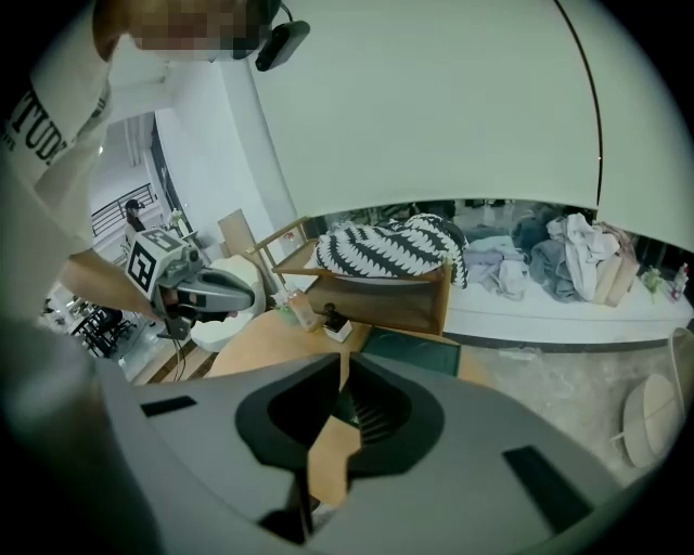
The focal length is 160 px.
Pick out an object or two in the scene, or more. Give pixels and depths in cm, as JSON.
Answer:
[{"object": "container", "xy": [418, 350], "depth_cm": 37.4}]

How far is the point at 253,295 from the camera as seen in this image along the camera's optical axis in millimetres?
223

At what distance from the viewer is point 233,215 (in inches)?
47.96

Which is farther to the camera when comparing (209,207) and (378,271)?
(209,207)

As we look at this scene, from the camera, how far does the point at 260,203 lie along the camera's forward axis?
0.966 metres

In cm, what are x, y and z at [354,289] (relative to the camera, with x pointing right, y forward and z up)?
(4.3, 82.8, -7.8)

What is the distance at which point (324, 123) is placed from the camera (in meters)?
0.679

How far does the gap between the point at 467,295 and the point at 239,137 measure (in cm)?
155.8

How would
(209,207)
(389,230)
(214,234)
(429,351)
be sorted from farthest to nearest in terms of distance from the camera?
1. (214,234)
2. (209,207)
3. (389,230)
4. (429,351)

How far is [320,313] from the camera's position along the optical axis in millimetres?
723

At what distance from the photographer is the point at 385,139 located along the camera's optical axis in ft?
2.021

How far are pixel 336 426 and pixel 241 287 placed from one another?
37.9cm

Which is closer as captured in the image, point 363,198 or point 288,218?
point 363,198

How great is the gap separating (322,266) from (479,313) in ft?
2.523

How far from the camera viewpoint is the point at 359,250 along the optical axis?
1.353 feet

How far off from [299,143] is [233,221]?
3.021 feet

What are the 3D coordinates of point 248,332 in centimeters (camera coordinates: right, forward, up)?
(-46.7, 70.3, -27.9)

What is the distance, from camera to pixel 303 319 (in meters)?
0.579
